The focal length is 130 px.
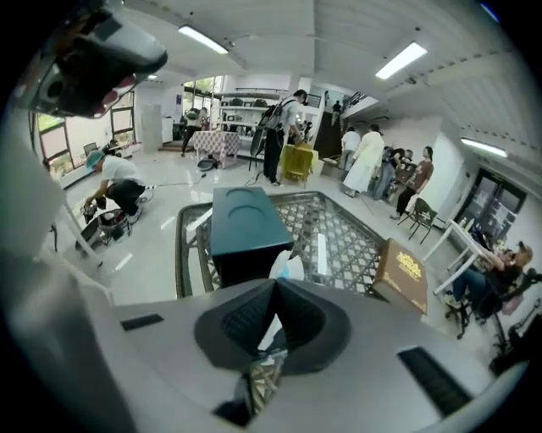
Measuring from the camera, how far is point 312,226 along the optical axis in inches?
16.45

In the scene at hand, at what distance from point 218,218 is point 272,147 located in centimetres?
179.4

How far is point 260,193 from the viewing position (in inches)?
14.74

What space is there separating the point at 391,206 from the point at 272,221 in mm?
3947

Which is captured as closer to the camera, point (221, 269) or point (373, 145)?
point (221, 269)

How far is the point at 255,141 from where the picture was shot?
1613 mm

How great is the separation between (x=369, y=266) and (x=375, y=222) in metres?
2.126

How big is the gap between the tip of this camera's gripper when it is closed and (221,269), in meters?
0.149

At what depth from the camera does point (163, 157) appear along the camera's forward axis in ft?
9.395

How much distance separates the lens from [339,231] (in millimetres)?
418

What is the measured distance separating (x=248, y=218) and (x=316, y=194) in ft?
1.467

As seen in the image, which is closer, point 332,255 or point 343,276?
point 343,276

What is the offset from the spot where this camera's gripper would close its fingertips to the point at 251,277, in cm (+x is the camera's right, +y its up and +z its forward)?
(-4.1, -8.3, 15.1)

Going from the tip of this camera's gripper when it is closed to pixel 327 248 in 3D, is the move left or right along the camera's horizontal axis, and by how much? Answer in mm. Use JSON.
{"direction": "right", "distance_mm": 161}

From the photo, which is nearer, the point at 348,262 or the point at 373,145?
the point at 348,262

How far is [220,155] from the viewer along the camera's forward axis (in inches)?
90.73

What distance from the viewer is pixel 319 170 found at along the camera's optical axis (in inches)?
132.24

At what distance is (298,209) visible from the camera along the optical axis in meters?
0.488

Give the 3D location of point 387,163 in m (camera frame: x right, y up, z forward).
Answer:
(2.620, 1.191, 2.268)

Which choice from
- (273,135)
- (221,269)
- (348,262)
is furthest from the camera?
(273,135)

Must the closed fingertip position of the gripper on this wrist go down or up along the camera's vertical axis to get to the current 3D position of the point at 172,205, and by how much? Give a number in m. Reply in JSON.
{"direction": "up", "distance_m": 0.177}

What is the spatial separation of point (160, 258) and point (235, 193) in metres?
1.036

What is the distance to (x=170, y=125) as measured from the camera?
3.686 metres

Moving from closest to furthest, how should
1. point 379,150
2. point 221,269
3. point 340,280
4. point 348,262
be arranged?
point 221,269 → point 340,280 → point 348,262 → point 379,150

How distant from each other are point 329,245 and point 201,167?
2.737 metres

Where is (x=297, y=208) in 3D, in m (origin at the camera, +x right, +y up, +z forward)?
(0.092, 0.026, 0.494)

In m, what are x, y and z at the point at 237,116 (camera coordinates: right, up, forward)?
(-0.968, 2.622, 2.832)
